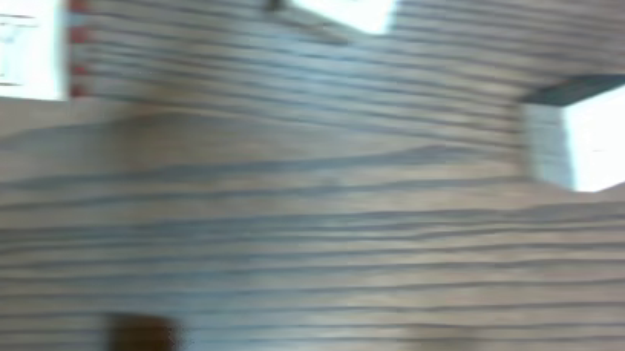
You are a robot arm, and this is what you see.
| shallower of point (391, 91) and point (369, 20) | Point (369, 20). |
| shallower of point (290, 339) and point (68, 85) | Point (68, 85). |
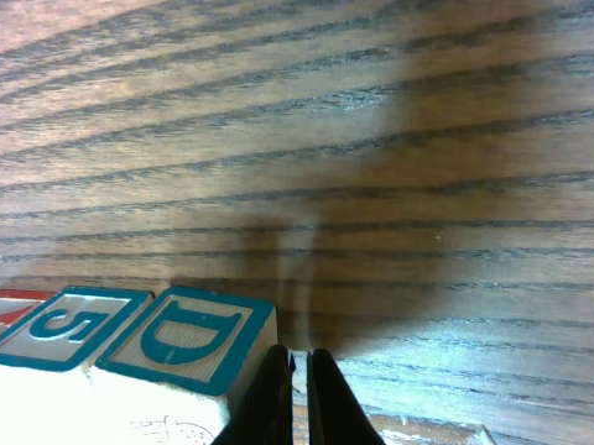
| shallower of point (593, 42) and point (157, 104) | Point (593, 42). |
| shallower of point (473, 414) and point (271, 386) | Point (271, 386). |
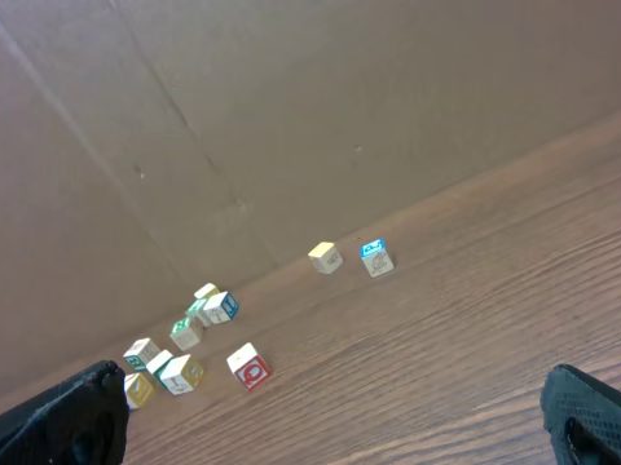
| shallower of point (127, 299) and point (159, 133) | Point (159, 133). |
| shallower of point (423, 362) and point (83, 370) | Point (423, 362). |
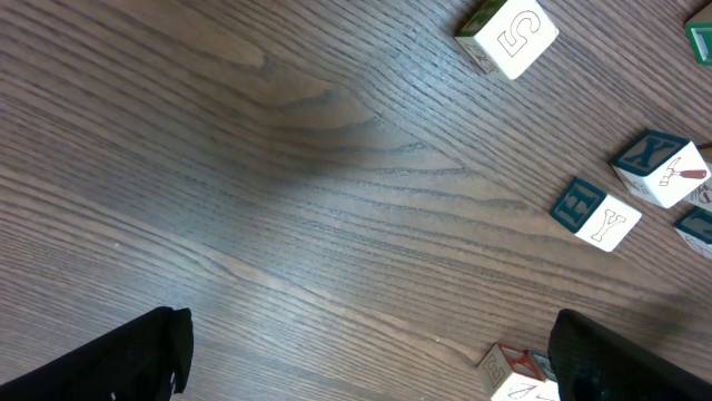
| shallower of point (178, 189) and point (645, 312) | Point (178, 189). |
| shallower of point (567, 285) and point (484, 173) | Point (484, 173). |
